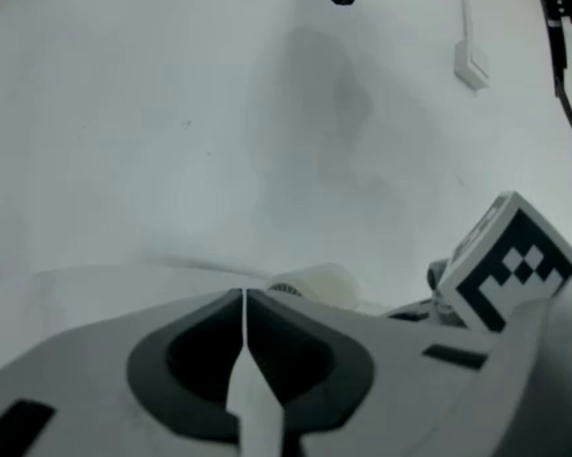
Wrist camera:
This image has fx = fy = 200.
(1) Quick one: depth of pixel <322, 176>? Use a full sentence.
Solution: The image puts pixel <322, 176> at a depth of 12.8 in.
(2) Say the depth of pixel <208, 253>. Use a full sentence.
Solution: Relative to the camera, pixel <208, 253> sits at a depth of 13.8 in.
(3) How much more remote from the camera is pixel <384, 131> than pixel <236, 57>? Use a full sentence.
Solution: The camera's distance to pixel <384, 131> is greater than its distance to pixel <236, 57> by 2.5 in.
